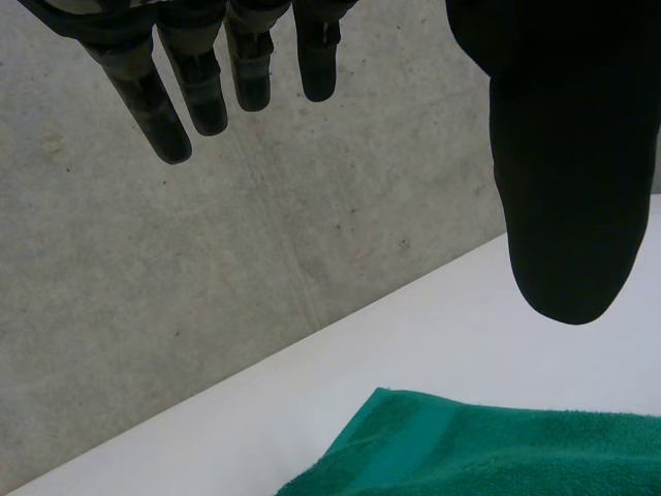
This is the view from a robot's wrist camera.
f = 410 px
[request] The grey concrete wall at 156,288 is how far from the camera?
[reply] 60.1 cm
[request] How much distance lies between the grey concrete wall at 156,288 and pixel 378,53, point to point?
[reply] 54.5 cm
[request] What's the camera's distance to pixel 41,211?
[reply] 54.0 cm
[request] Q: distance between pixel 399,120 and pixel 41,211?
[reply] 58.1 cm
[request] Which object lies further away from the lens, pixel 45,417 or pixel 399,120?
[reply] Pixel 399,120
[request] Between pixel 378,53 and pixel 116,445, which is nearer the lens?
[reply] Pixel 116,445
